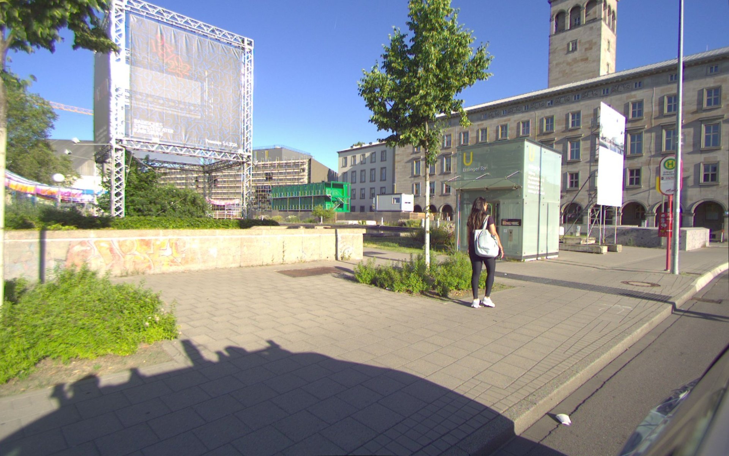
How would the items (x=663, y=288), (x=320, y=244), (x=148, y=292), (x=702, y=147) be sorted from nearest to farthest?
(x=148, y=292)
(x=663, y=288)
(x=320, y=244)
(x=702, y=147)

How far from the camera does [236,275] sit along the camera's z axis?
8101 mm

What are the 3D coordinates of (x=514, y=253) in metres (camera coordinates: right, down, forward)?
(5.57, 1.03, 13.53)

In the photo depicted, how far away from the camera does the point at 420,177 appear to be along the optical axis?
7375 centimetres

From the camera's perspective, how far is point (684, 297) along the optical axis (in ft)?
24.5

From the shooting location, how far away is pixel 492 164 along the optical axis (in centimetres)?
1416

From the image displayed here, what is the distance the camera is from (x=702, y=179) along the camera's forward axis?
4309cm

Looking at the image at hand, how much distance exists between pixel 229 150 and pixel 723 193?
52.2 meters

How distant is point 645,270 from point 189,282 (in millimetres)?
12248

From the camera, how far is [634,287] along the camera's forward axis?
8.30 metres

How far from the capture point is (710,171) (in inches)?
1845

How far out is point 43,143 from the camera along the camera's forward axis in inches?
2380

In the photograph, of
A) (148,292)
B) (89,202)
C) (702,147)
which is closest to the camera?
(148,292)

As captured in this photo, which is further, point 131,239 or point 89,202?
point 89,202

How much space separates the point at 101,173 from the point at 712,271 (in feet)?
75.9

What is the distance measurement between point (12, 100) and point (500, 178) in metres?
12.9

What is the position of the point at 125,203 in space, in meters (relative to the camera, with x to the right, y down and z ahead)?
(-8.99, -0.76, 14.50)

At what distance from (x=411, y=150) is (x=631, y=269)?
65.9 m

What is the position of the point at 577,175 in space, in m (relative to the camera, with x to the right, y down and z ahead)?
(30.70, -6.48, 53.04)

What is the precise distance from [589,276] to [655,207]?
47.6 metres

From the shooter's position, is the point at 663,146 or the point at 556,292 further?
the point at 663,146

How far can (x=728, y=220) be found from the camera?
4399 cm

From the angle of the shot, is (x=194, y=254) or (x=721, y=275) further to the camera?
(x=721, y=275)
